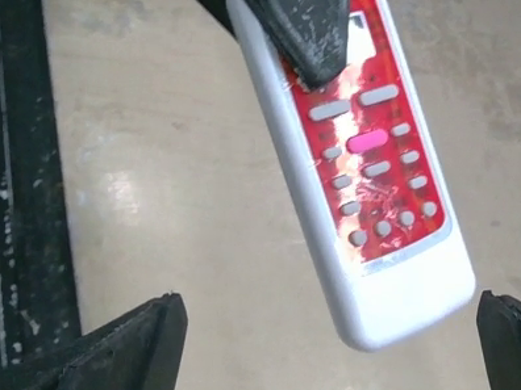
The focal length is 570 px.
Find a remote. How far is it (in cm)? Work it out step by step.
Pixel: (350, 135)
Edges: (284, 174), (426, 128)
Span in pixels = sqrt((426 - 284)^2 + (174 - 128)^2) = 149 px
Real span ≈ 5.3 cm
Depth = focal length * real span / span in pixels = 570 * 5.3 / 149 = 20.3 cm
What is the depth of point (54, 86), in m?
0.453
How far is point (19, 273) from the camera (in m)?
0.394
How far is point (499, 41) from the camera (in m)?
0.655
